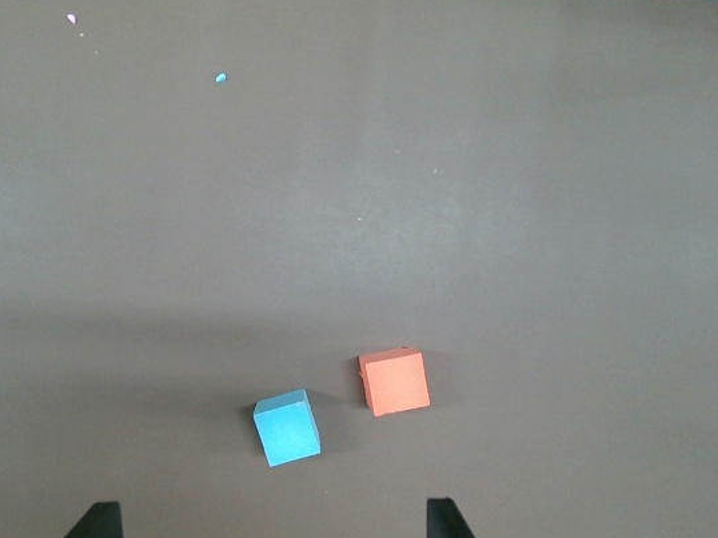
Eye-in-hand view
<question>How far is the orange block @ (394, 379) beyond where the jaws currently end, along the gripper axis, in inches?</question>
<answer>15.2 in ahead.</answer>
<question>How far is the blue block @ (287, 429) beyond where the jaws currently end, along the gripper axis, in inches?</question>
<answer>15.2 in ahead.</answer>
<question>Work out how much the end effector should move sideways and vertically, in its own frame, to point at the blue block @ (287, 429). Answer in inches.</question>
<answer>It's 0.4 in left and 4.1 in down.</answer>
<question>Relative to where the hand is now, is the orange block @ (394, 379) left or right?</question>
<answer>right</answer>
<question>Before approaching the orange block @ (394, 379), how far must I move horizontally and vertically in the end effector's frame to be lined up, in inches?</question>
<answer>Shift 4.1 in right and 2.0 in down.</answer>
